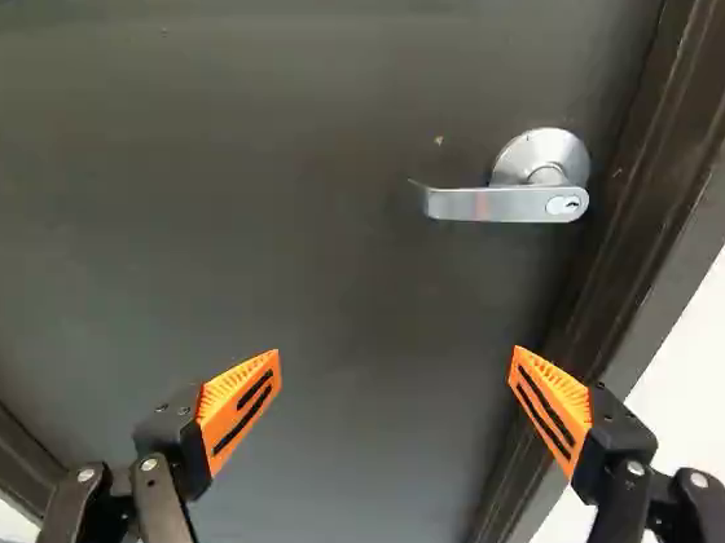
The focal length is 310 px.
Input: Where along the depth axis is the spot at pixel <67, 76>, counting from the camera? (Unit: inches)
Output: 11.6 in
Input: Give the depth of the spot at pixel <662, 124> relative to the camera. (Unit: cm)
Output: 21.3 cm
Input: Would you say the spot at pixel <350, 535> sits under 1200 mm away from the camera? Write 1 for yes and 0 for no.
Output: 1
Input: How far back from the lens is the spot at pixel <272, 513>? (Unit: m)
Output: 0.691 m
